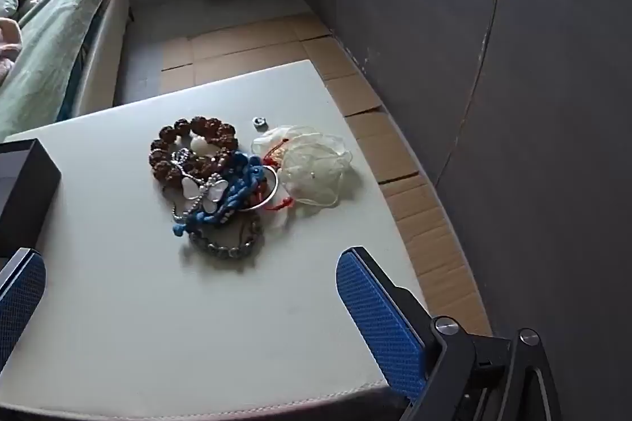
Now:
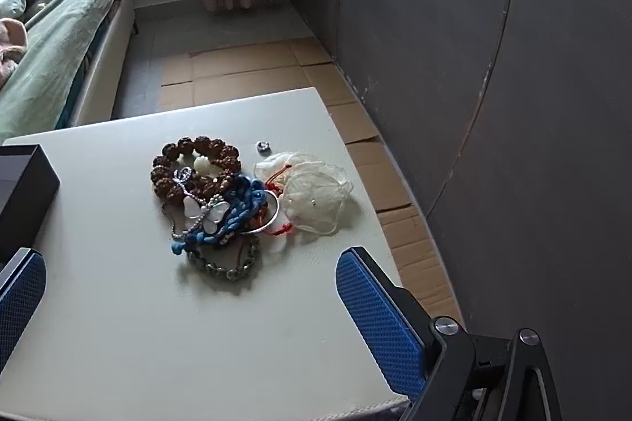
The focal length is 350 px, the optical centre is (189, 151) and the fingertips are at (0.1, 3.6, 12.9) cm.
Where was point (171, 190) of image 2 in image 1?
[169, 172]
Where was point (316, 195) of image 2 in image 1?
[315, 167]
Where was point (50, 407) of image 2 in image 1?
[65, 398]
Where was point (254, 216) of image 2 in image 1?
[253, 192]
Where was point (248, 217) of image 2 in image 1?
[247, 193]
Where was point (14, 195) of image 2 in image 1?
[16, 190]
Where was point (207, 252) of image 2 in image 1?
[208, 232]
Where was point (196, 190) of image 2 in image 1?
[194, 171]
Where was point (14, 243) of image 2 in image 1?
[18, 239]
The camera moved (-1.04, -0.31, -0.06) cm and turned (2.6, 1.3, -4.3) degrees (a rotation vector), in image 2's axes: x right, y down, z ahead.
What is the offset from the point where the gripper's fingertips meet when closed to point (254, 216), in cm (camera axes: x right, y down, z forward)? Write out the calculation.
In image 1: (253, 192)
Lens distortion: small
Without the rotation = (253, 192) rotated by (-2.6, -1.3, 4.3) degrees = (241, 212)
Disparity in x = 241 - 254 = -13 px
Pixels from centre = 241 - 189 = 52 px
Depth = (focal length × move right - pixels from centre × move ahead) / disparity = (350 × (-1.04) - 52 × (-0.06)) / (-13) = (-364 - (-3.12)) / (-13) = -360.88 / (-13) = 27.8 cm
Right of the camera ≈ 5.3 cm
Down from the camera ≈ 5.3 cm
From the fingertips = (right, down, depth) - fingertips = (5.3, 5.3, 27.8) - (0.1, 3.6, 12.9) = (5.2, 1.7, 14.9) cm
Between the fingers? no
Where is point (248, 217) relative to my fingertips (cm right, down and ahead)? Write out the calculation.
In image 1: (247, 193)
Lens distortion: small
Without the rotation = (247, 193) rotated by (-2.6, -1.3, 4.3) degrees = (235, 213)
Disparity in x = 235 - 248 = -13 px
Pixels from centre = 235 - 189 = 46 px
Depth = (focal length × move right - pixels from centre × move ahead) / disparity = (350 × (-1.04) - 46 × (-0.06)) / (-13) = (-364 - (-2.76)) / (-13) = -361.24 / (-13) = 27.8 cm
Right of the camera = (x - centre x) × depth / focal length = (248 - 189) × 27.8 / 350 = 4.7 cm
Down from the camera = (y - centre y) × depth / focal length = (217 - 151) × 27.8 / 350 = 5.2 cm
From the fingertips = (right, down, depth) - fingertips = (4.7, 5.2, 27.8) - (0.1, 3.6, 12.9) = (4.6, 1.6, 14.9) cm
Between the fingers? no
